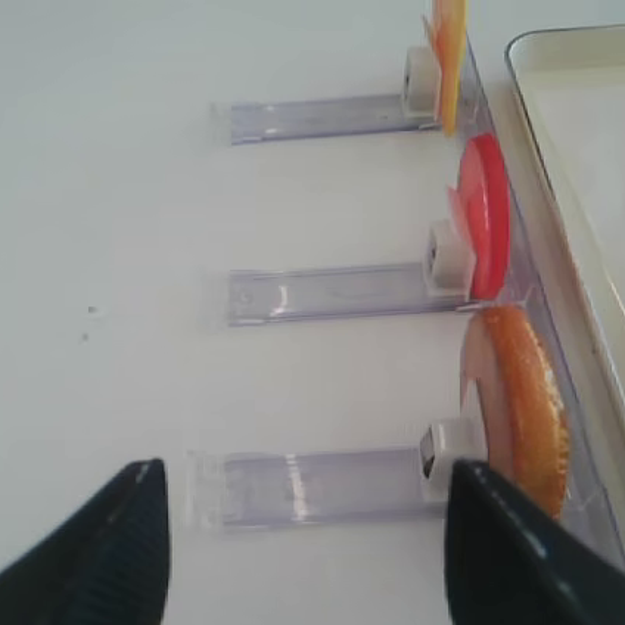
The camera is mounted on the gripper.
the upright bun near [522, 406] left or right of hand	Right
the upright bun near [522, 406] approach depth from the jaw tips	11 cm
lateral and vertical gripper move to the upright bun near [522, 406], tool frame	7 cm right, then 5 cm down
